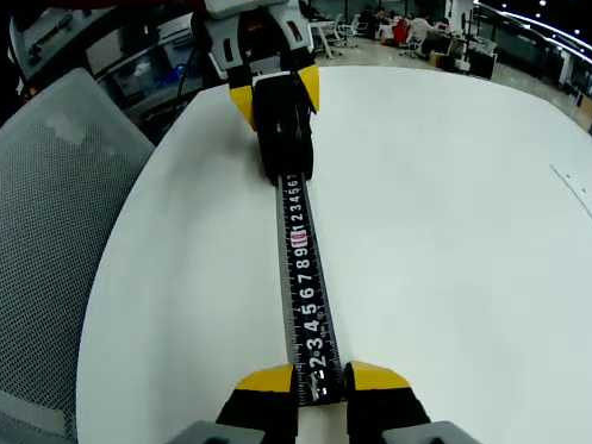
What's the camera's distance to the blade seen at (304, 274)?

approx. 5.9 inches

Camera distance of the surface at (257, 327)?

approx. 5.6 inches

I want to know how far the surface at (306, 324) is from the camera.

approx. 4.9 inches

How far does the blade seen at (304, 274) sit from the surface at (275, 342)?

approx. 1.7 inches

